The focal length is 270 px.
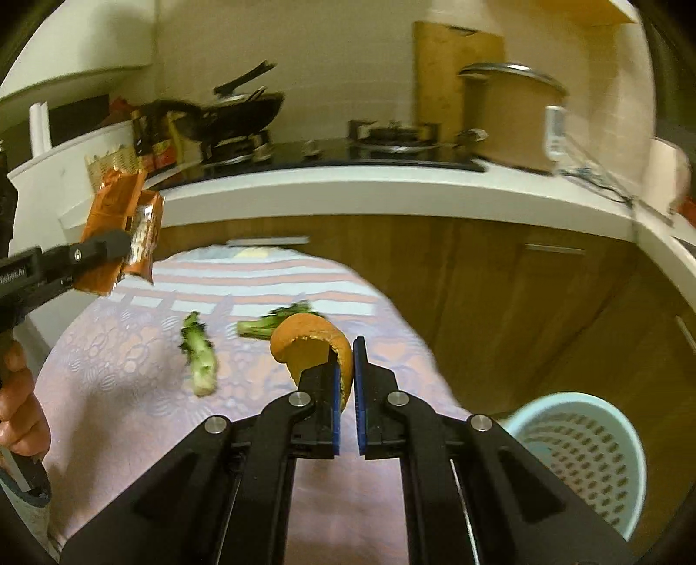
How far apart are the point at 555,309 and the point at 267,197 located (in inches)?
23.40

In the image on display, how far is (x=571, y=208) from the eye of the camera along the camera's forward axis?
1.004ft

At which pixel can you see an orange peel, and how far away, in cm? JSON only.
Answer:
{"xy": [305, 341], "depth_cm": 10.8}

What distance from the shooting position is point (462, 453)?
0.204ft

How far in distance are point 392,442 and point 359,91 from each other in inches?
36.44

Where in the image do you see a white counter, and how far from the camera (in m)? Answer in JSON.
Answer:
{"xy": [392, 191], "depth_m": 0.342}

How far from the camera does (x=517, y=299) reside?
17.45 inches

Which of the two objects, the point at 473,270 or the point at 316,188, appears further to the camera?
the point at 473,270

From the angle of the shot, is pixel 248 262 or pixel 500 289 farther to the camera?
pixel 500 289

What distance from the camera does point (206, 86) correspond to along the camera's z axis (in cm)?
68.8

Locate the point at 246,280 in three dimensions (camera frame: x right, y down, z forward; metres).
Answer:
(-0.136, -0.003, 0.344)

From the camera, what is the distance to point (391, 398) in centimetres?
7.7

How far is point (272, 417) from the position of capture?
68 mm

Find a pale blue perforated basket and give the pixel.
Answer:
(579, 456)

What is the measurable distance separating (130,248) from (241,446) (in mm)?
146

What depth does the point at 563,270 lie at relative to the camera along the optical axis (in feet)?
1.272

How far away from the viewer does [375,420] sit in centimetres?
7.2

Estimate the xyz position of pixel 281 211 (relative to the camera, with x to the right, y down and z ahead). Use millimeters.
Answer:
(-96, -105, 373)

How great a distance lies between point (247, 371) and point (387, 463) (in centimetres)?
15.2

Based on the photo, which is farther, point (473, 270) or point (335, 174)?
point (473, 270)

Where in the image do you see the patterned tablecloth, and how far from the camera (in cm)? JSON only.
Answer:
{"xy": [131, 369], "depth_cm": 22.4}
